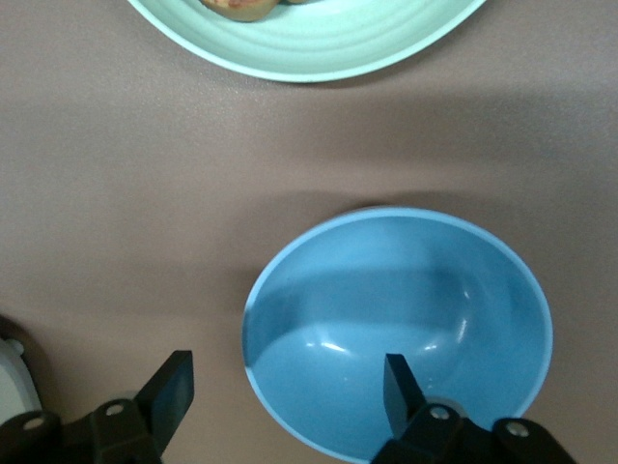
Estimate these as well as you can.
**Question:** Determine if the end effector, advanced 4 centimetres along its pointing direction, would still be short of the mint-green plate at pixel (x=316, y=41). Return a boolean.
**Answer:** false

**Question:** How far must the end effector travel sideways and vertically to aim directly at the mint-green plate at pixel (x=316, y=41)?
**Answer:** 1.2 centimetres right and 15.0 centimetres up.

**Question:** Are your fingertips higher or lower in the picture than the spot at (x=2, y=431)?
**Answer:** Higher.

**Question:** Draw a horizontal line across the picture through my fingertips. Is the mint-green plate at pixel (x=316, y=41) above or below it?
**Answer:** Above.

